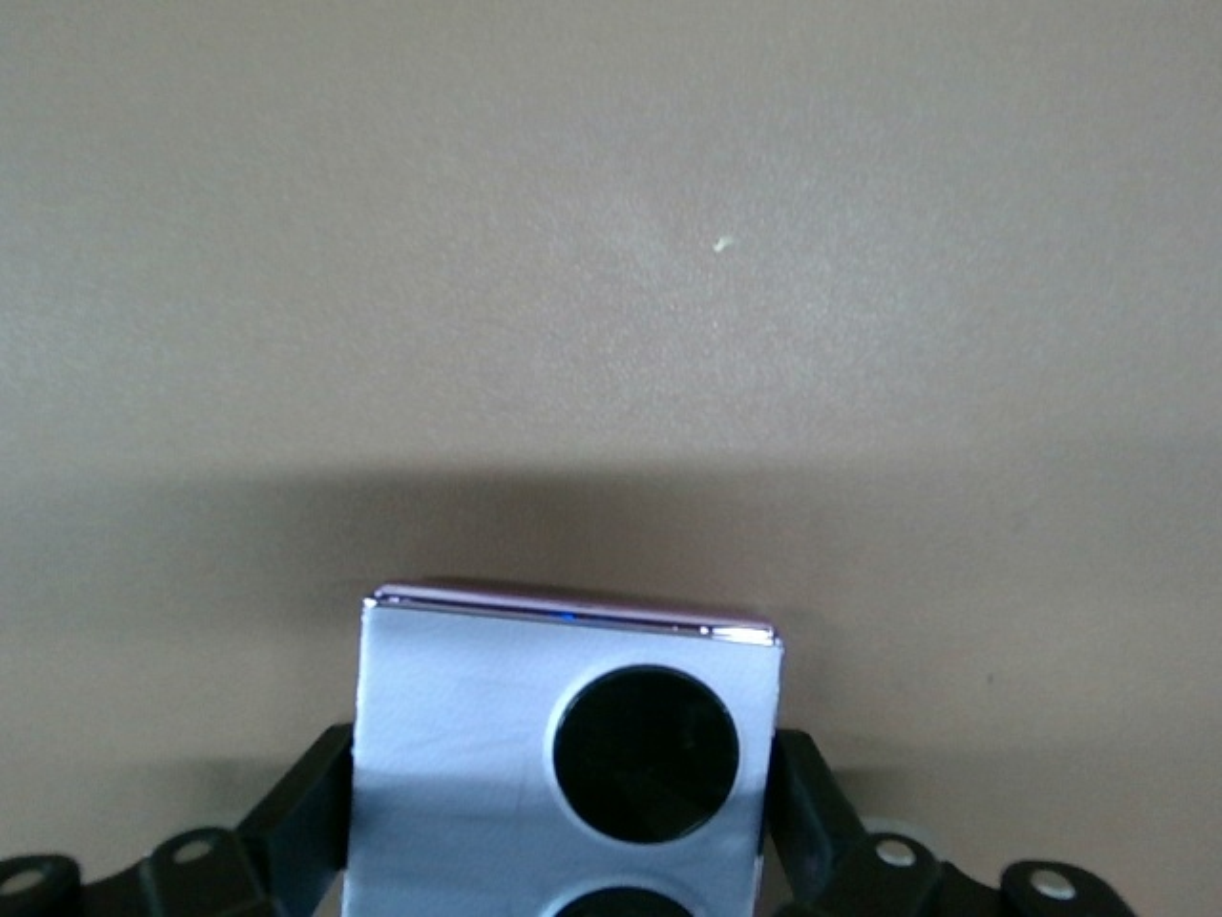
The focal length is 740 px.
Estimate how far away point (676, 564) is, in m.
0.143
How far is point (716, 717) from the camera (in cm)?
12.7
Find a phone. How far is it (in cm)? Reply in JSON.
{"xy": [562, 746], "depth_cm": 12.8}
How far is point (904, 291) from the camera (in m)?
0.139
